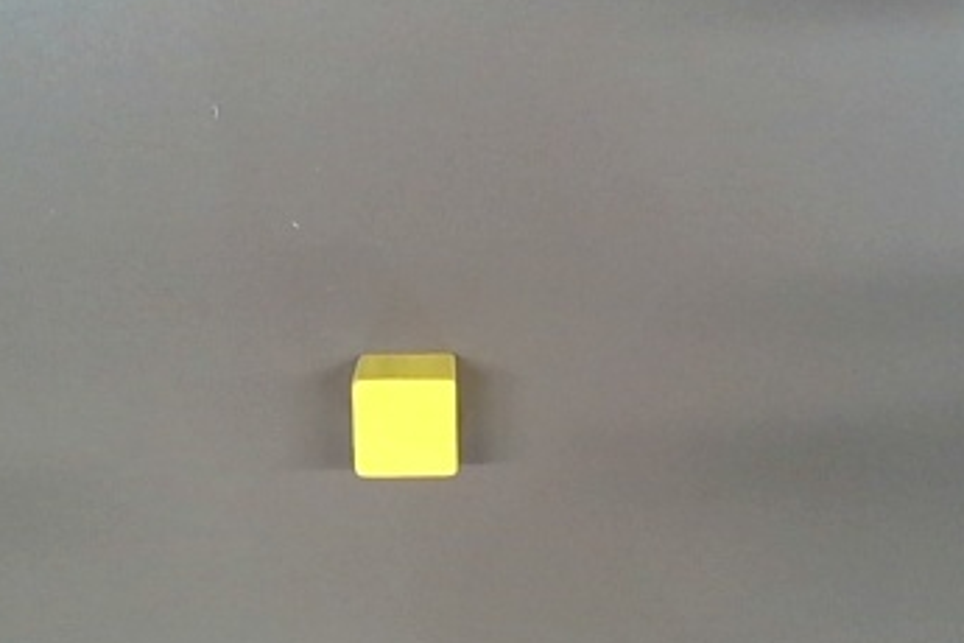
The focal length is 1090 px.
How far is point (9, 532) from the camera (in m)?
0.588
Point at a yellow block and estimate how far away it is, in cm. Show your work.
Pixel: (403, 392)
Endpoints: (403, 357), (407, 477)
Apparent size = √((407 - 403)² + (477 - 357)²) = 120 px
Real size ≈ 5.9 cm
Distance = focal length × real size / apparent size = 1090 × 5.9 / 120 = 53.6 cm
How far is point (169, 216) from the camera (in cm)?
54.7
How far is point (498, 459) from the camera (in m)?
0.574
